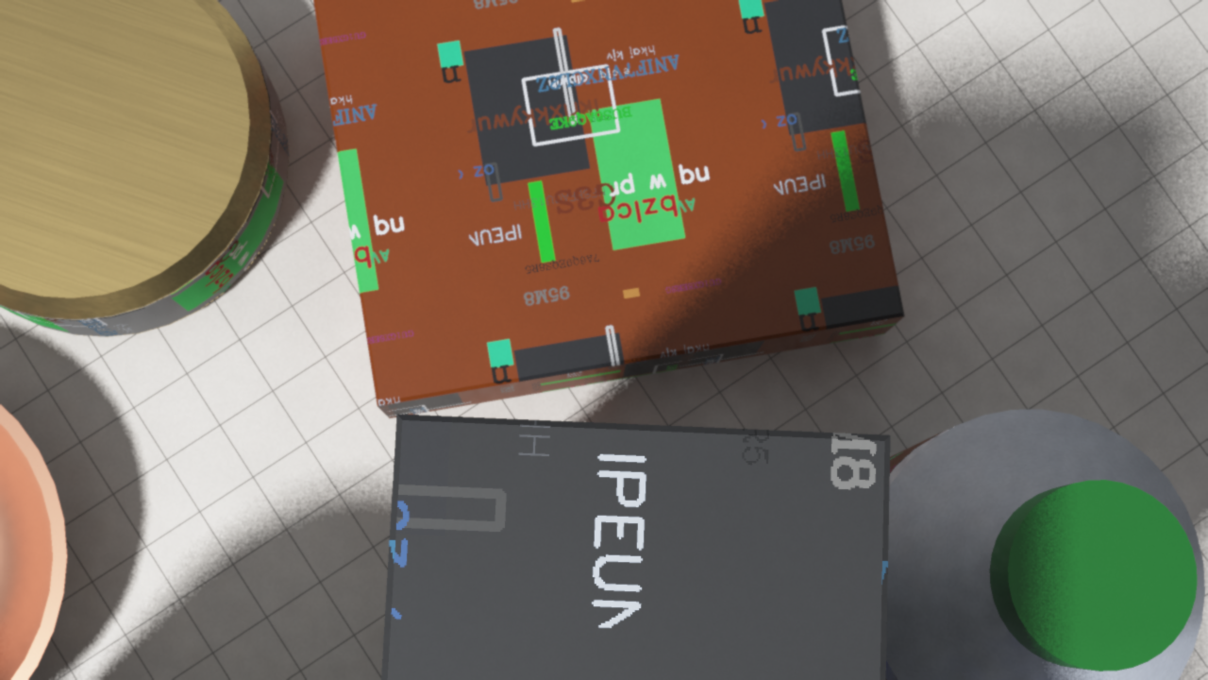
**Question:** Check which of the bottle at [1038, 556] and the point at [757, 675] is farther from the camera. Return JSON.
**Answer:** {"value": "bottle at [1038, 556]"}

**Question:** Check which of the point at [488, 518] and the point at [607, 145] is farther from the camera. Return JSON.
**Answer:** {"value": "point at [607, 145]"}

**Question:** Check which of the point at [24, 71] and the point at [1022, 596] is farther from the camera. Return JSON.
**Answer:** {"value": "point at [24, 71]"}

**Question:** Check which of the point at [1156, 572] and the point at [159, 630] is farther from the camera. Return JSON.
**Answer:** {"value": "point at [159, 630]"}

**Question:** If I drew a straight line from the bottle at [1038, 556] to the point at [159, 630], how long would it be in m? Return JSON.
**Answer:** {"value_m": 0.221}

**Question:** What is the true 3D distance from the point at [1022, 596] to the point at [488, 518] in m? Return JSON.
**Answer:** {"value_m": 0.112}

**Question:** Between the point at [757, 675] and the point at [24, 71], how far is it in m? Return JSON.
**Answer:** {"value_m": 0.265}

